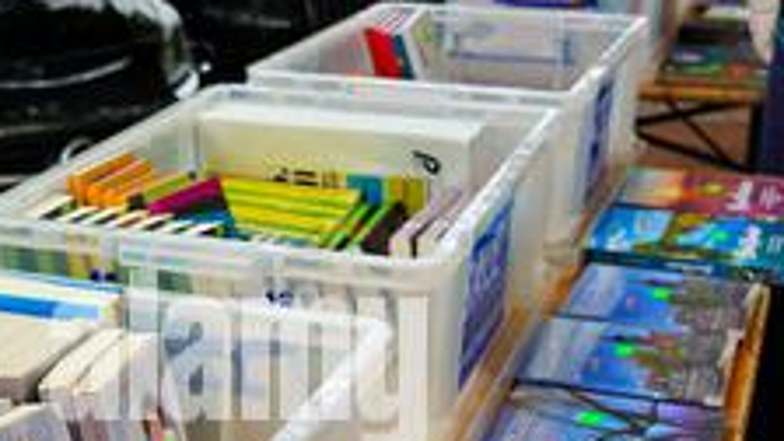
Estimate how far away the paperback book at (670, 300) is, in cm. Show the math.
Opposite edges: (569, 290), (748, 311)
Real span ≈ 26.3 cm
Span in the image = √((748 - 569)² + (311 - 290)²) = 180 px
Focal length ≈ 1430 px
Distance = focal length · real span / span in the image = 1430 · 26.3 / 180 = 208.9 cm
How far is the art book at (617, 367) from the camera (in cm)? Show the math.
Opposite edges: (531, 347), (730, 372)
Real span ≈ 26.7 cm
Span in the image = √((730 - 531)² + (372 - 347)²) = 201 px
Distance = focal length · real span / span in the image = 1430 · 26.7 / 201 = 190.0 cm
